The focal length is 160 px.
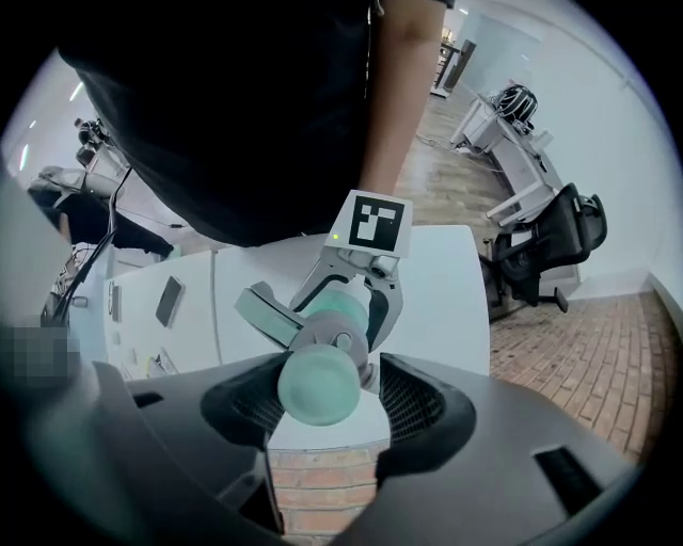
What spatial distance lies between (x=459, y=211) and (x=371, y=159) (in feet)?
5.39

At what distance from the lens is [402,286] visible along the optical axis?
39.6 cm

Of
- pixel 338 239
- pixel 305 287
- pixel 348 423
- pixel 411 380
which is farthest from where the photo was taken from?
pixel 348 423

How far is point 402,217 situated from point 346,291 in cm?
26.0

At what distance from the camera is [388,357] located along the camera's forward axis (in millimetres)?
98

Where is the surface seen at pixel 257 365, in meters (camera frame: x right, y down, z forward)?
(-0.044, 0.049, 0.078)

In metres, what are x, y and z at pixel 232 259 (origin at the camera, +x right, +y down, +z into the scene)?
(-0.282, -0.047, 0.390)

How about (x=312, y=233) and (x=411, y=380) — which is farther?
(x=312, y=233)

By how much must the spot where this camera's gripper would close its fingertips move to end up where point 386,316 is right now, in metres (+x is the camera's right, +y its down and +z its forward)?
(0.073, -0.001, 0.099)

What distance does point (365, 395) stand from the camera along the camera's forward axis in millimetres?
352

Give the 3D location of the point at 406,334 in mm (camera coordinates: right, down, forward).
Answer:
(176, 146, 379)

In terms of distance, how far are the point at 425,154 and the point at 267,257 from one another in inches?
78.41

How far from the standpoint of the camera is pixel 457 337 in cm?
38.0

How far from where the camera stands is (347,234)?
0.16 meters

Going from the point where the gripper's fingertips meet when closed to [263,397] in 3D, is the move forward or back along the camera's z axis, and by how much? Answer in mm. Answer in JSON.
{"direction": "back", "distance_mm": 33}

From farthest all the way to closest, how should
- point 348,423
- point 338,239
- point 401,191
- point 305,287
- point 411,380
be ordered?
1. point 401,191
2. point 348,423
3. point 305,287
4. point 338,239
5. point 411,380

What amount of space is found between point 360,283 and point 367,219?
0.25 metres

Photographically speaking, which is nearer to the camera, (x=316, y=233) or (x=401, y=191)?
(x=316, y=233)

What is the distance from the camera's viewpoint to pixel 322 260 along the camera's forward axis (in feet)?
0.65

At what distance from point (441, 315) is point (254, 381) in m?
0.46

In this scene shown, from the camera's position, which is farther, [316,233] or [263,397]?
[316,233]

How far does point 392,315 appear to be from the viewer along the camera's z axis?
8.09 inches

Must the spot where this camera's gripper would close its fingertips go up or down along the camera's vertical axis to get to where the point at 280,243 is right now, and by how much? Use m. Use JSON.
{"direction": "up", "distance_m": 0.138}

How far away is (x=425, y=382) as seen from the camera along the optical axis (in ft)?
0.21

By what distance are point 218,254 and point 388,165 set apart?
0.46 m

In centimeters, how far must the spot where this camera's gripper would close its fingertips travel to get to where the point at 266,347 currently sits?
33.0

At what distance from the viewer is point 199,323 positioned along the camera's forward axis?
0.35 m
